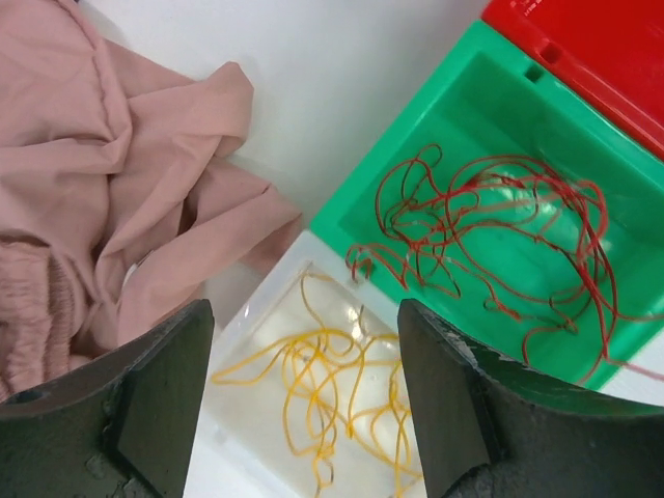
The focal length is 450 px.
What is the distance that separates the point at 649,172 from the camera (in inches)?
7.72

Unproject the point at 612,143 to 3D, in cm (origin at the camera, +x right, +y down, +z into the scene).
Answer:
(12.0, -4.5, 19.7)

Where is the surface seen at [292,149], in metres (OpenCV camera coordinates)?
(-0.027, -0.065, 0.292)

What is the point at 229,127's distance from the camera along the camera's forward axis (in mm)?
254

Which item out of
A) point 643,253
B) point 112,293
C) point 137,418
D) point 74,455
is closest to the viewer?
point 74,455

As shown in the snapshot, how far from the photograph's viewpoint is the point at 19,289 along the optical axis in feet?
0.865

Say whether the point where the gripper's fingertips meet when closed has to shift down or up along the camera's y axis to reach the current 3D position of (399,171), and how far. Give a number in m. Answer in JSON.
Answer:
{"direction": "up", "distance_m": 0.066}

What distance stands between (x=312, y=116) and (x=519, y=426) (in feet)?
0.829

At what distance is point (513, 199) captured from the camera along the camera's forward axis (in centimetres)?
27.4

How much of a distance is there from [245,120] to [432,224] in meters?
0.129

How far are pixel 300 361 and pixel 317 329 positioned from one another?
2.6cm

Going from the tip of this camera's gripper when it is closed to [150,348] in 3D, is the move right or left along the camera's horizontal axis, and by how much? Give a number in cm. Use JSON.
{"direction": "left", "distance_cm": 3.0}

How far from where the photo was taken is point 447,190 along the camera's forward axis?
0.278m

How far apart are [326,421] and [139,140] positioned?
21.4cm

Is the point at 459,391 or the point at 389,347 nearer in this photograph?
the point at 459,391

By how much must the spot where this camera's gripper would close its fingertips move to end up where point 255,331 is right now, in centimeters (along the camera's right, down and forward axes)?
(-4.2, 3.6, 14.9)

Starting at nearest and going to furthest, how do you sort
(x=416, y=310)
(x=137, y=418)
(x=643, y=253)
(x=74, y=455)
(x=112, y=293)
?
(x=74, y=455)
(x=137, y=418)
(x=416, y=310)
(x=643, y=253)
(x=112, y=293)

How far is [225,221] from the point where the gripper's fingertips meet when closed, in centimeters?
11.8

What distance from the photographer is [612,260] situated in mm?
269

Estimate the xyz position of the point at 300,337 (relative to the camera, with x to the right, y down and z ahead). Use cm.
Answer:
(-2.2, 5.9, 29.8)

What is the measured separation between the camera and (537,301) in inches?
10.94

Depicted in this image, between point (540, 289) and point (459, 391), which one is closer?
point (459, 391)

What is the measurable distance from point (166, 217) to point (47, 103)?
100 mm

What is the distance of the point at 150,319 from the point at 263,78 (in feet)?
0.546

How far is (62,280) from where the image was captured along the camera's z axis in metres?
0.274

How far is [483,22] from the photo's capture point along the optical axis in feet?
0.652

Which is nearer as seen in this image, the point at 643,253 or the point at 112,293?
the point at 643,253
